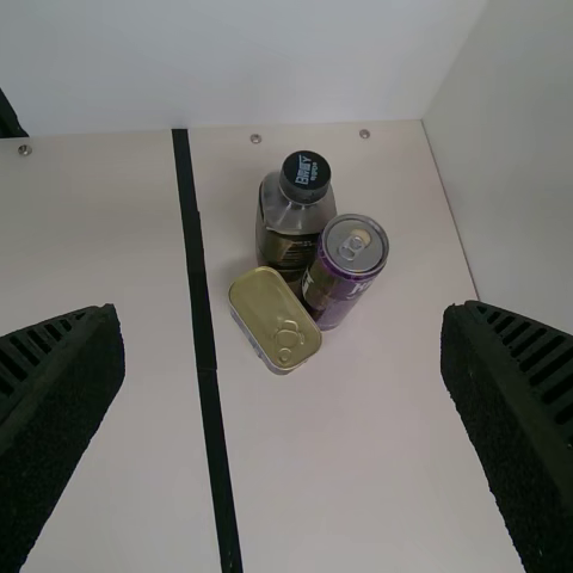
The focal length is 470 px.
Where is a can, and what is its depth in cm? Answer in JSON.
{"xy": [343, 266], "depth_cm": 36.1}
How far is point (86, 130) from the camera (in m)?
0.53
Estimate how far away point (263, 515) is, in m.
0.42
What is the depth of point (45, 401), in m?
0.07
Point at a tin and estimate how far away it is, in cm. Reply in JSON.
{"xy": [275, 321], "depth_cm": 44.1}
